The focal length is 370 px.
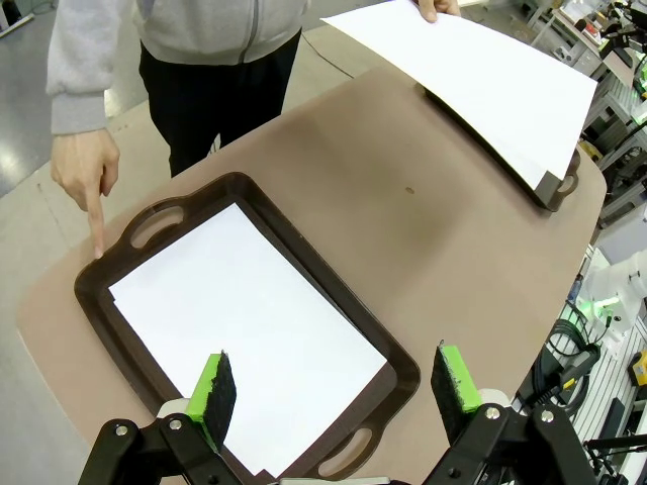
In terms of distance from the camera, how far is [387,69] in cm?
70.7

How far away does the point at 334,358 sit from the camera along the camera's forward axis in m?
0.45

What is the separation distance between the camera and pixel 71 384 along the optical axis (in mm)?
360

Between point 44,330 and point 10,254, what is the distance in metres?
1.25

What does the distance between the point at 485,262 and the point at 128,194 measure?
4.601 feet

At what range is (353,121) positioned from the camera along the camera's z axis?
62.0cm

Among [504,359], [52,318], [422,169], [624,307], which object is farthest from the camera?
[624,307]

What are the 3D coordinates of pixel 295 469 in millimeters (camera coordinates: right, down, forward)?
(-31, 271, 381)

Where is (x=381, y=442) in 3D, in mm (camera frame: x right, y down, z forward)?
(78, 256, 420)

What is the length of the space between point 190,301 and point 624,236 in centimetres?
216.3

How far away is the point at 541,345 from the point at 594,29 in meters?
1.97

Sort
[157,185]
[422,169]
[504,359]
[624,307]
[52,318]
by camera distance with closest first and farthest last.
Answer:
[52,318] < [504,359] < [422,169] < [624,307] < [157,185]

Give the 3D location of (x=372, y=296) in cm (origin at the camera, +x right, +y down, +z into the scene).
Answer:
(7.1, 7.2, 49.9)

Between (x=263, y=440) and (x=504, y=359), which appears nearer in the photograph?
(x=263, y=440)

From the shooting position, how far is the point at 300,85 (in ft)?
6.15

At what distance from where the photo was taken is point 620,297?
675 millimetres

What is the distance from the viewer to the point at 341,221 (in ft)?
1.75

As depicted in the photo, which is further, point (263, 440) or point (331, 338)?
point (331, 338)

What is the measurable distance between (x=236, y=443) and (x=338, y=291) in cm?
23.2

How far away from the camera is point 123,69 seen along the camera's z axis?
5.516 feet

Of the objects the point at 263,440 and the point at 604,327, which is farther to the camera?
the point at 604,327

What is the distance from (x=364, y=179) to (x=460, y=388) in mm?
492

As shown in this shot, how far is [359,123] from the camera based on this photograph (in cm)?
62.2
